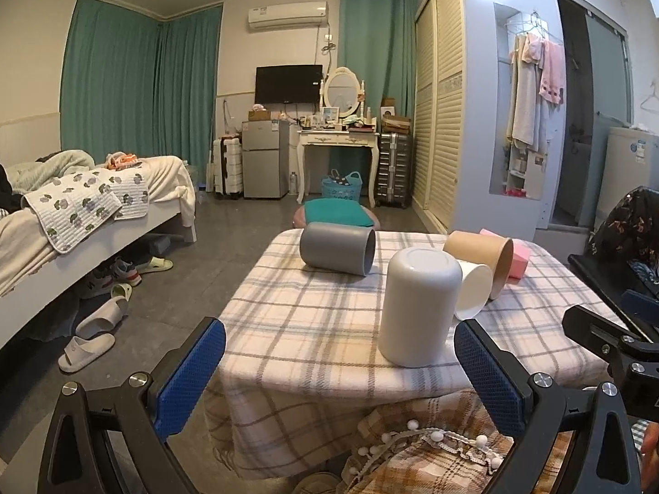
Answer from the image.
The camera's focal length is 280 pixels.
Suppose the image is cut in two down the middle and only the left piece is saved. Is the part of the pink box near [522, 252] in the saved piece?
A) yes B) no
Answer: B)
Is the left half of the image free of the white cup near [474, 293]?
A) no B) yes
Answer: B)
If the grey cup near [332, 246] tows the brown paper cup near [489, 250] behind it, which way is the pair heading in the image, left or right?
A) left B) right
Answer: A)
